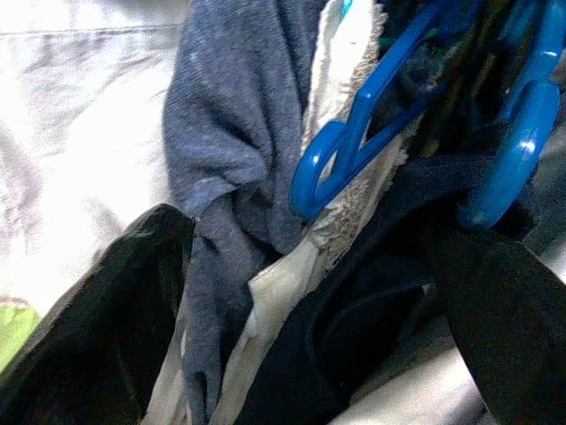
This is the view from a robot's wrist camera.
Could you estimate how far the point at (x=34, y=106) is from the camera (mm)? ~203 mm.
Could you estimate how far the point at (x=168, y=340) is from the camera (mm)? ~85 mm.
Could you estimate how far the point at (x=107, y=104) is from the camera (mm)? ~224 mm.
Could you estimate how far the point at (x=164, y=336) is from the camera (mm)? ~81 mm.
